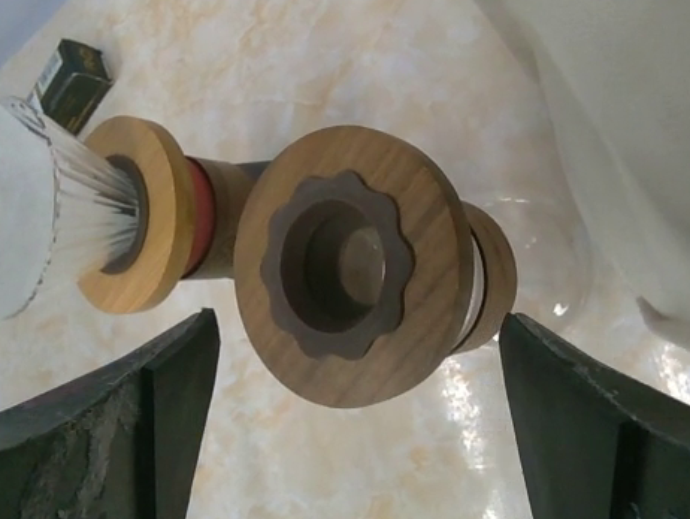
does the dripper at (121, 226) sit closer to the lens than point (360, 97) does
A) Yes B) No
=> A
